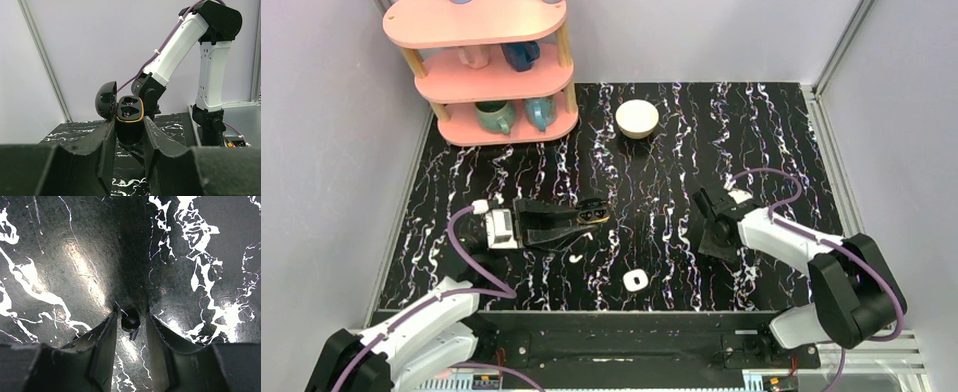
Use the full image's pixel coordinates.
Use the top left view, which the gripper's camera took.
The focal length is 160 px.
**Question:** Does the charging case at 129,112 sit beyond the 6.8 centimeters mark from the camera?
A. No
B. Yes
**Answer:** B. Yes

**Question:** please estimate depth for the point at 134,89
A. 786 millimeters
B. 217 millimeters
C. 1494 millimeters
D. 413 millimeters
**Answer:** D. 413 millimeters

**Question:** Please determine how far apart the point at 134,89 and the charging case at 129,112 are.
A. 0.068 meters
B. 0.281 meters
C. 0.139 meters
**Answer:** B. 0.281 meters

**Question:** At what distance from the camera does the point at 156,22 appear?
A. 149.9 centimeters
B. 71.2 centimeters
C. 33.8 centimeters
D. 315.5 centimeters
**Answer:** B. 71.2 centimeters

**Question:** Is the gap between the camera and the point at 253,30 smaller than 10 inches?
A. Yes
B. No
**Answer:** B. No

